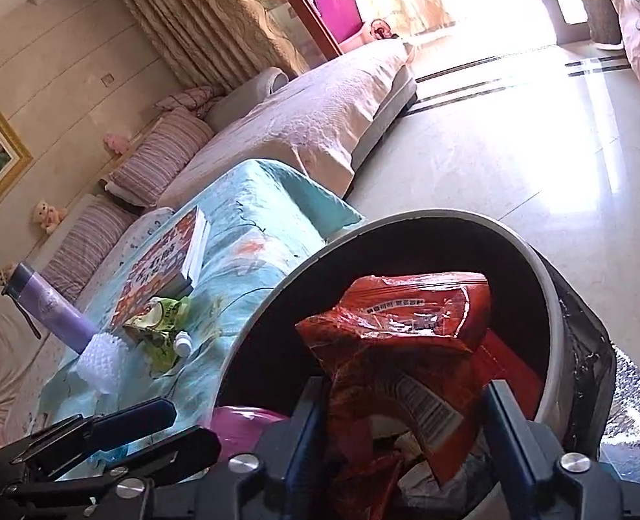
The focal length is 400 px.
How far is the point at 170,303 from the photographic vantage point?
1.332ft

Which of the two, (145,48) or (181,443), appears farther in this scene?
(145,48)

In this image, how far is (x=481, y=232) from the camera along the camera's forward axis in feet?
0.63

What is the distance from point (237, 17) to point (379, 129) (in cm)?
134.7

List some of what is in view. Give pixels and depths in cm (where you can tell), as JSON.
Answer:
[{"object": "purple bottle", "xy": [48, 310]}, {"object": "crumpled red snack wrapper", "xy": [413, 332], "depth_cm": 12.0}]

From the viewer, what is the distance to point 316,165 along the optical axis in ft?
4.36

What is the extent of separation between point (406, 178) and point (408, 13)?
2464 millimetres

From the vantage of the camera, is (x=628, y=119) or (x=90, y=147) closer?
(x=628, y=119)

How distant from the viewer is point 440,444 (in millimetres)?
110

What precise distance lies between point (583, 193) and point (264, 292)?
0.85 m

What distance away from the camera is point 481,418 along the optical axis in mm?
106

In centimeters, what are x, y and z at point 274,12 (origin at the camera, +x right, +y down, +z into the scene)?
(-38.7, -164.8, 229.8)

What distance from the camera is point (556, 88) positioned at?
4.125 feet

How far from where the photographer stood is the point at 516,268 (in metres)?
0.17

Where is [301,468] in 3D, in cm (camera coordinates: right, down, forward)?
(-0.6, 4.9, 8.5)

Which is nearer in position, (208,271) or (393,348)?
(393,348)

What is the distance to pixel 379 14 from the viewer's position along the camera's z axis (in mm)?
3101

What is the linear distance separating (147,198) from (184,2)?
1.36m
